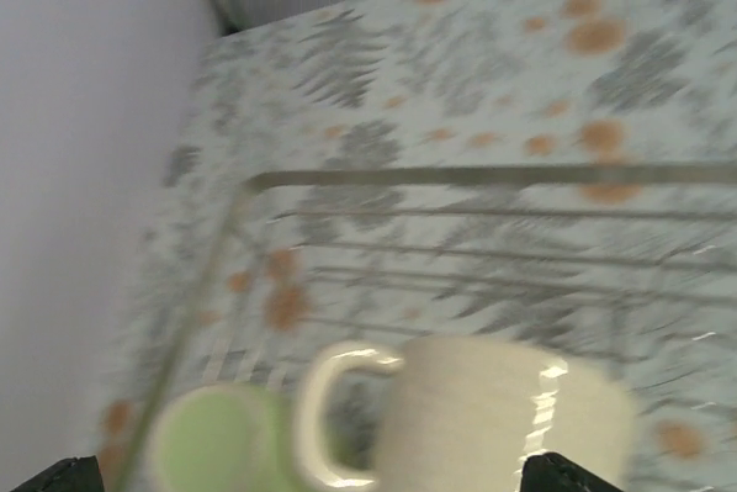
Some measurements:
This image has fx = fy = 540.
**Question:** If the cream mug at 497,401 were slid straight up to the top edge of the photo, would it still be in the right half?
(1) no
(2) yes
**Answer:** 2

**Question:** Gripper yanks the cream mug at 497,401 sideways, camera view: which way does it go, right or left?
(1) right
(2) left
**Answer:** 2

